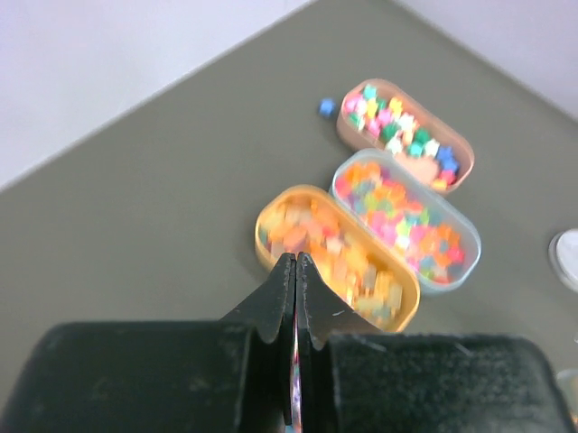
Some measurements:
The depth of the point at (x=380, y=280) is 40.0 cm.
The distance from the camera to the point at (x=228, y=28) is 52.4 cm.
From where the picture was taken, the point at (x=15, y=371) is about 32.9 cm away.
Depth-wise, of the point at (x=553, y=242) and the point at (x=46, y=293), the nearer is the point at (x=46, y=293).
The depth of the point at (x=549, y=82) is 62.7 cm.
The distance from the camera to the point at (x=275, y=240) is 39.6 cm.
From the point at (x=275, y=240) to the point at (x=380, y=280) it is 12.8 cm.
